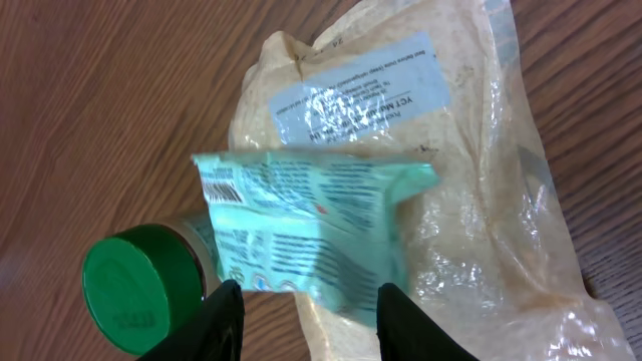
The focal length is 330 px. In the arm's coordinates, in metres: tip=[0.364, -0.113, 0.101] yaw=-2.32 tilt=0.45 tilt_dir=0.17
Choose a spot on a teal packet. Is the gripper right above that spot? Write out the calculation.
Teal packet: pixel (302, 205)
Spot straight below the gripper: (358, 244)
Error right in the image ≈ -0.024 m
Error up in the image ≈ 0.016 m
Image right, in the arm's axes = (cos(yaw), sin(yaw)) = (cos(-2.32), sin(-2.32)) = (-0.681, -0.732)
Image up, in the arm's axes = (-sin(yaw), cos(yaw)) = (0.732, -0.681)
Move = error right × image right + error up × image up = -0.024 × (-0.681, -0.732) + 0.016 × (0.732, -0.681) = (0.028, 0.007) m
New position = tip + move = (0.364, -0.113) + (0.028, 0.007) = (0.392, -0.106) m
Length of the move = √(0.028² + 0.007²) = 0.029 m
Lined up (within 0.02 m)? 0.029 ≥ 0.02, so no
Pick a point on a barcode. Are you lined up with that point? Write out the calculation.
Barcode: pixel (219, 192)
Spot straight below the gripper: (358, 244)
Error right in the image ≈ -0.070 m
Error up in the image ≈ 0.018 m
Image right, in the arm's axes = (cos(yaw), sin(yaw)) = (cos(-2.32), sin(-2.32)) = (-0.681, -0.732)
Image up, in the arm's axes = (-sin(yaw), cos(yaw)) = (0.732, -0.681)
Move = error right × image right + error up × image up = -0.070 × (-0.681, -0.732) + 0.018 × (0.732, -0.681) = (0.061, 0.039) m
New position = tip + move = (0.364, -0.113) + (0.061, 0.039) = (0.425, -0.074) m
Length of the move = √(0.061² + 0.039²) = 0.072 m
Lined up (within 0.02 m)? 0.072 ≥ 0.02, so no
